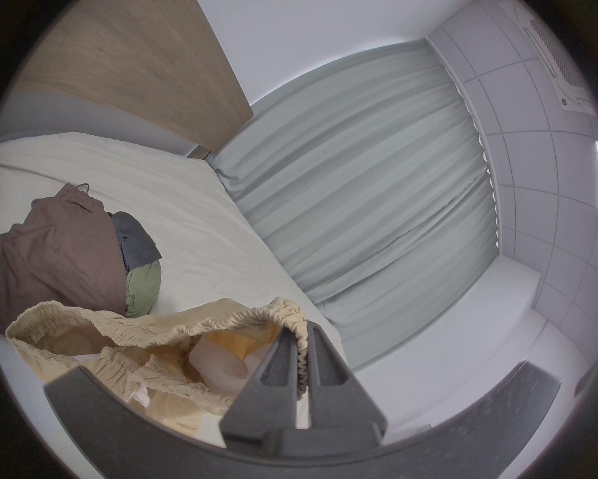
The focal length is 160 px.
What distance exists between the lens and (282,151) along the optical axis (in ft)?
3.396

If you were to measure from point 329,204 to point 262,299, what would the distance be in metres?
0.818

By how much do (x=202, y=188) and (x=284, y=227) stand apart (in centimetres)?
64.8

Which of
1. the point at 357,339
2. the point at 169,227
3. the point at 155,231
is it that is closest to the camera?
the point at 155,231

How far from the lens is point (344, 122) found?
38.81 inches

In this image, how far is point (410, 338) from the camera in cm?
156.5

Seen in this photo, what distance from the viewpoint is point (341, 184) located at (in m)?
1.143

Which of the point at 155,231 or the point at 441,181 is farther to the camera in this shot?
the point at 441,181

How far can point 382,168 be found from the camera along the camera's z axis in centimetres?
109.9

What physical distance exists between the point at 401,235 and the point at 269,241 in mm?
1123

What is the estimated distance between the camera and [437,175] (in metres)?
1.115

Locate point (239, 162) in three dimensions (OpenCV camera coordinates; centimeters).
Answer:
(-41.2, -53.8, 101.9)

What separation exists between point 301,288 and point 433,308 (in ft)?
5.320

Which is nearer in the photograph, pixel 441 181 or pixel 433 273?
pixel 441 181

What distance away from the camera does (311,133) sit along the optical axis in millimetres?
1000

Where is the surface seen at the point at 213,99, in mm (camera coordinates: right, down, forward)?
(-402, -661, 556)

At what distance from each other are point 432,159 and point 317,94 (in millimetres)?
1101

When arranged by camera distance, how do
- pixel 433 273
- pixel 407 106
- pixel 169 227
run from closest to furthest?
pixel 169 227 → pixel 407 106 → pixel 433 273

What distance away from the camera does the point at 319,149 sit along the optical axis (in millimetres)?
1038

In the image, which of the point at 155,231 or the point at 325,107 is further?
the point at 325,107

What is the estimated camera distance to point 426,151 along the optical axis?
1.045m

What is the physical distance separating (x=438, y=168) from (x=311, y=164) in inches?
45.31

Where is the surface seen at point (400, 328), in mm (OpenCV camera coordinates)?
(1163, 1011, 1531)
